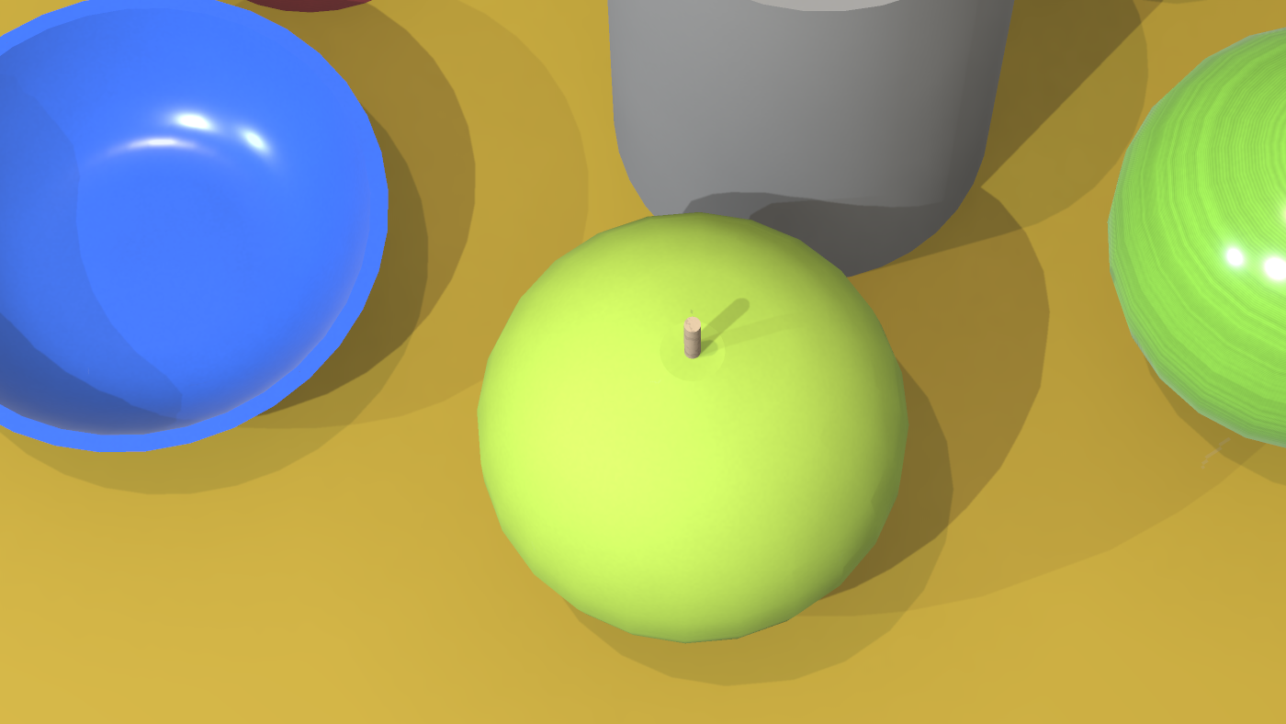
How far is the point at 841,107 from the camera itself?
1.574ft

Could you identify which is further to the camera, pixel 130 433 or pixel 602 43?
pixel 602 43

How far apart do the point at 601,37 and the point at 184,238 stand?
83mm

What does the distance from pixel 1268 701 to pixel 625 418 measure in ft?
0.407

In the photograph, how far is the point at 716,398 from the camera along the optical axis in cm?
46.5

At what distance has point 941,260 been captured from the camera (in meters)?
0.541

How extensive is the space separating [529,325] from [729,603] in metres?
0.053

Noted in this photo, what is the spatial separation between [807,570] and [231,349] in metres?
0.116

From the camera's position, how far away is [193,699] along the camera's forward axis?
0.513 m

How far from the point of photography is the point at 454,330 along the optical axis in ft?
1.764

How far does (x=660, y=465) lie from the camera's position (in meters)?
0.464

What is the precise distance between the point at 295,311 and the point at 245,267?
14 millimetres

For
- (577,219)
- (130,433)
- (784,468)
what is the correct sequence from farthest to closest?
(577,219)
(130,433)
(784,468)

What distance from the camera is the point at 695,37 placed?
471 millimetres

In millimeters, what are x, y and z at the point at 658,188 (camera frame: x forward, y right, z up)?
(533, 3, 30)

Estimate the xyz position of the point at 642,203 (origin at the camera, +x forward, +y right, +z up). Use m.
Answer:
(0.547, 0.000, 0.028)

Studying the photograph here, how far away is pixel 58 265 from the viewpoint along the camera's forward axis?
53.9cm

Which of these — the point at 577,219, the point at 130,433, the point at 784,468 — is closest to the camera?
the point at 784,468

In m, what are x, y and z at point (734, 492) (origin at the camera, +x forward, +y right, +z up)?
(0.464, 0.014, -0.020)

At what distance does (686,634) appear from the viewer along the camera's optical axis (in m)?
0.484

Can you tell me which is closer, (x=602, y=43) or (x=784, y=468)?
(x=784, y=468)

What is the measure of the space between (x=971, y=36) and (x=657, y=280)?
0.202 ft
